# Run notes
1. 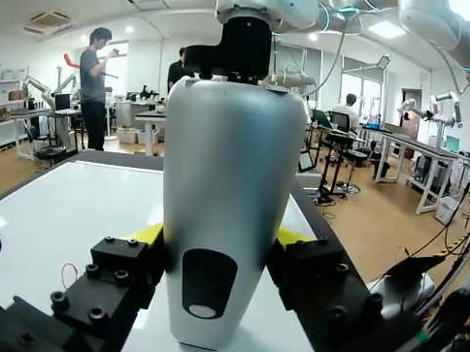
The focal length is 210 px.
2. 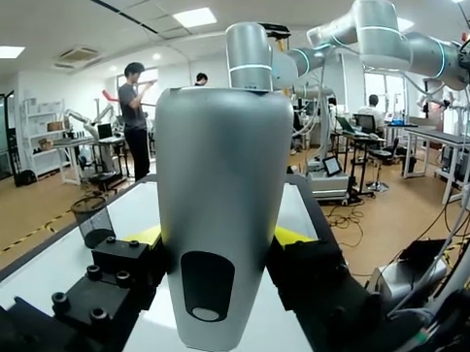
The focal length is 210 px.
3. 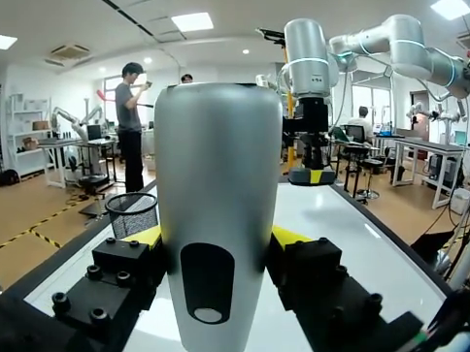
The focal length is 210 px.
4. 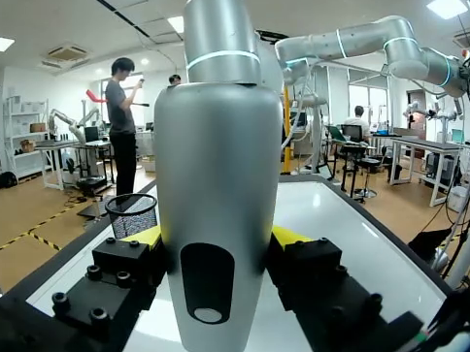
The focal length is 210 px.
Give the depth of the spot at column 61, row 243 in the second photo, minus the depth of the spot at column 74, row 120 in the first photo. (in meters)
-2.14 m
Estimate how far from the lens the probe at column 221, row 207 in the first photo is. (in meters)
About 0.08 m
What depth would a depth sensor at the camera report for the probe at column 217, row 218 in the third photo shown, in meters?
About 0.08 m
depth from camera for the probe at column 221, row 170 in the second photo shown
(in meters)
About 0.07 m
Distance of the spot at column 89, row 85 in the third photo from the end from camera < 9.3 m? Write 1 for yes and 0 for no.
1
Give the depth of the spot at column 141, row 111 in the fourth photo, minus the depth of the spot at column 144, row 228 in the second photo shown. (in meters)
4.60 m
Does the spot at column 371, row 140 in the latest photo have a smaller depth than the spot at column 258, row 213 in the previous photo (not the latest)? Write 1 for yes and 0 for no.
0
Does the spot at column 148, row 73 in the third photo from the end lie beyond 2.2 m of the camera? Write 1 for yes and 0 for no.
1
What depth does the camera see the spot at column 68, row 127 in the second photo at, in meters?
About 2.54 m
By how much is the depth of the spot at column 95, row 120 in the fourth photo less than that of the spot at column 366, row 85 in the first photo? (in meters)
1.41 m
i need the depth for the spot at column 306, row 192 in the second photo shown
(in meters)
About 0.64 m
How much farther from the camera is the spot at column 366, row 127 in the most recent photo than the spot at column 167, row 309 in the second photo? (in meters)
2.86 m
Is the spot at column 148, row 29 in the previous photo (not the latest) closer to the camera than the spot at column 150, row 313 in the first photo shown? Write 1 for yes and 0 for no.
0
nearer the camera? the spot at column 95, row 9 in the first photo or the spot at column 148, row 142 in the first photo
The spot at column 148, row 142 in the first photo
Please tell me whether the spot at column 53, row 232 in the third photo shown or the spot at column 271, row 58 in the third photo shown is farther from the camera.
The spot at column 271, row 58 in the third photo shown
